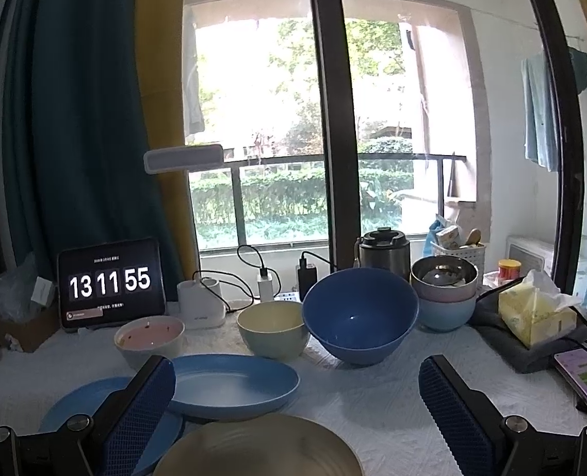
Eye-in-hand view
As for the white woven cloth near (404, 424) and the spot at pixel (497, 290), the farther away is the spot at pixel (497, 290).
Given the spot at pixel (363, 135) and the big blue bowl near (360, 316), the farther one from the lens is the spot at pixel (363, 135).
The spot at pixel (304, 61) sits 146.5 centimeters from the camera.
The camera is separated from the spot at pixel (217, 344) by 52.0 centimeters.
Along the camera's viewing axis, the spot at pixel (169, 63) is 55.7 centimeters out.
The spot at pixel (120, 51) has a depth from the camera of 50.4 centimeters.
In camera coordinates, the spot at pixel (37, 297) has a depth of 47.2 centimeters.
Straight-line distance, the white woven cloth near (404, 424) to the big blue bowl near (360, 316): 20.8 centimeters.
